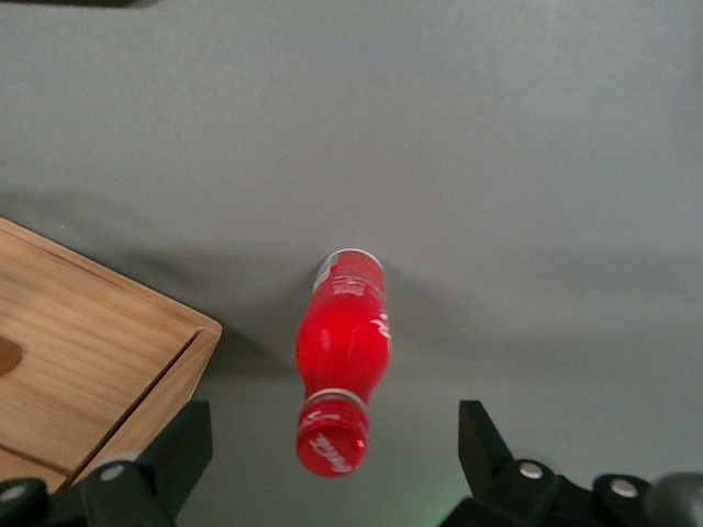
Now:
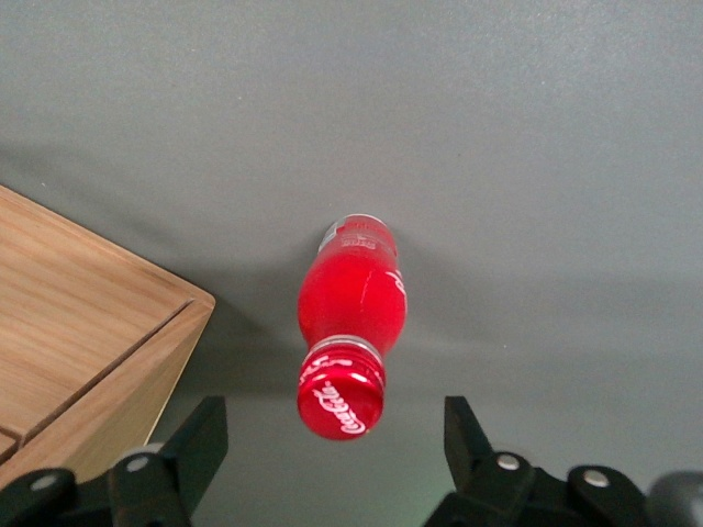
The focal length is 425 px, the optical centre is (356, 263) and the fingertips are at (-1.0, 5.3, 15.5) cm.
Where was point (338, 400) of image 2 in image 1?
[329, 448]
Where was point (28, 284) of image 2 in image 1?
[58, 329]
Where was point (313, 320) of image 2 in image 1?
[309, 368]
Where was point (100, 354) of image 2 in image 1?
[125, 391]
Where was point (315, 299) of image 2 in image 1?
[310, 348]
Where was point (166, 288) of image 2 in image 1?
[177, 320]
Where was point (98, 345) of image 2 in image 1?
[123, 382]
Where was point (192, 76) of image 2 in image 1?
[195, 128]
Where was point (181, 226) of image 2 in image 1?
[189, 262]
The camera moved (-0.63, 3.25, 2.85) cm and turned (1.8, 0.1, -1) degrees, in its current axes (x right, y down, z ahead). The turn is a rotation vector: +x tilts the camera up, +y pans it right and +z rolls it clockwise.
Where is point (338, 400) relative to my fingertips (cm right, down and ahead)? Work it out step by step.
Same point in image 1: (329, 448)
Lens distortion: small
Without the rotation = (329, 448) rotated by (-1.8, -0.1, 1) degrees = (324, 464)
Disparity in y = 464 - 400 = 64 px
Pixels from centre = 464 - 263 = 201 px
Depth = (focal length * move down - pixels from centre * move ahead) / disparity = (425 * 3.25 - 201 * 2.85) / 64 = (1381.25 - 572.85) / 64 = 808.4 / 64 = 12.6 cm
Right of the camera = (x - centre x) * depth / focal length = (338 - 356) * 12.6 / 425 = -0.5 cm
Down from the camera = (y - centre y) * depth / focal length = (400 - 263) * 12.6 / 425 = 4.1 cm
Offset = (right, down, depth) - fingertips = (-0.5, 4.1, 12.6) - (-1.0, 5.3, 15.5) = (0.5, -1.2, -2.9) cm
Would closing now pinch that exact spot? maybe
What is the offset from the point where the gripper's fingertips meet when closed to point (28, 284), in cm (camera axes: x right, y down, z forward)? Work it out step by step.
Same point in image 1: (58, 329)
Lens distortion: small
Without the rotation = (58, 329) rotated by (-1.8, -0.1, 1) degrees = (54, 338)
Disparity in y = 338 - 284 = 54 px
Pixels from centre = 338 - 263 = 75 px
Depth = (focal length * move down - pixels from centre * move ahead) / disparity = (425 * 3.25 - 75 * 2.85) / 54 = (1381.25 - 213.75) / 54 = 1167.5 / 54 = 21.6 cm
Right of the camera ≈ -16.9 cm
Down from the camera ≈ 1.1 cm
Offset = (right, down, depth) - fingertips = (-16.9, 1.1, 21.6) - (-1.0, 5.3, 15.5) = (-15.9, -4.2, 6.1) cm
Would closing now pinch that exact spot? no
